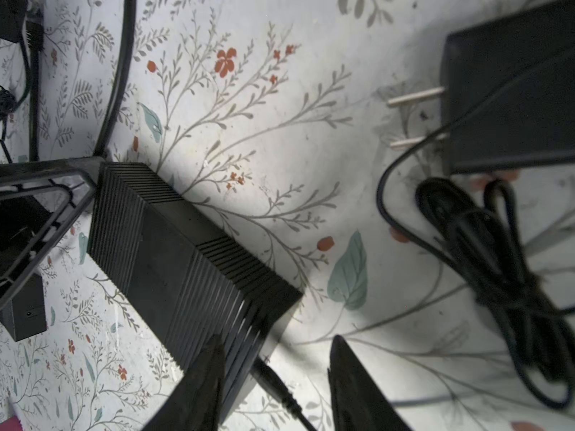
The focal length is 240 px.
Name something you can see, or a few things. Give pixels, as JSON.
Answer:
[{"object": "plug", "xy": [272, 381]}]

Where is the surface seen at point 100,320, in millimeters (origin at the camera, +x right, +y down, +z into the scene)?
(-177, 93, 223)

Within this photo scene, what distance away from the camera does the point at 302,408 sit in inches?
5.00

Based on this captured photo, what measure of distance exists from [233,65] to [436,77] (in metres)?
0.09

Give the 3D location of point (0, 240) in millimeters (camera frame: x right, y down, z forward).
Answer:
(-172, 14, 137)

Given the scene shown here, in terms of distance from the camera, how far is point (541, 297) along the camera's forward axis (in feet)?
0.25

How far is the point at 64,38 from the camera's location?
20.2cm

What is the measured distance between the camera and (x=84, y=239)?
222mm

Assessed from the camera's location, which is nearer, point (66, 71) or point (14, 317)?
point (66, 71)

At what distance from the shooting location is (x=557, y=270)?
7.8 cm

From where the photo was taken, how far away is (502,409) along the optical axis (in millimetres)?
88

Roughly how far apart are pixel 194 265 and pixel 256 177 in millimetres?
51

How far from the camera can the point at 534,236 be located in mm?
80

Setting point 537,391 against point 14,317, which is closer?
point 537,391

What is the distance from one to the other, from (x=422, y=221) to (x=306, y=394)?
0.10 meters

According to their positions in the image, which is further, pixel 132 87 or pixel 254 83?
pixel 132 87

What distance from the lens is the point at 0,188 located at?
126 mm

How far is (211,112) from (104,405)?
0.29m
